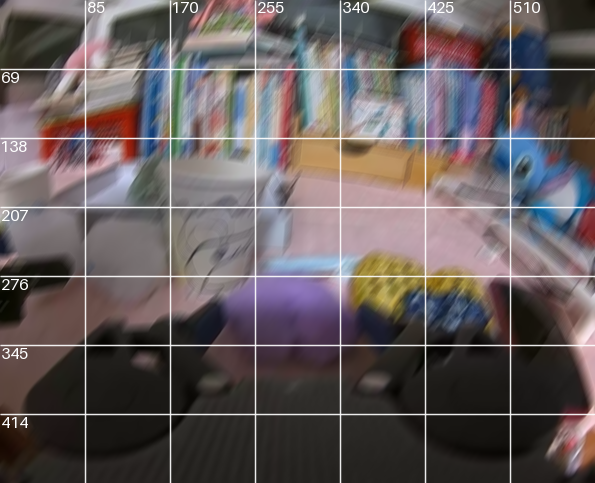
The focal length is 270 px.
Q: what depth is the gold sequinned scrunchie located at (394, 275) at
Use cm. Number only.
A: 17.6
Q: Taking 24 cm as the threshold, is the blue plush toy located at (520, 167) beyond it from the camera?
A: yes
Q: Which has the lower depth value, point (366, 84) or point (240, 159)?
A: point (240, 159)
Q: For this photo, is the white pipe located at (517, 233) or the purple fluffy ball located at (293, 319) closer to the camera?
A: purple fluffy ball
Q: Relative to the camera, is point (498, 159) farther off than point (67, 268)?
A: yes
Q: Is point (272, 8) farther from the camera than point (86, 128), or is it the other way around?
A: point (272, 8)
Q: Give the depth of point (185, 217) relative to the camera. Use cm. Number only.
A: 15.4
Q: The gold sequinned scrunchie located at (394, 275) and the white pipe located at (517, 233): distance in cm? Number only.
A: 23.9
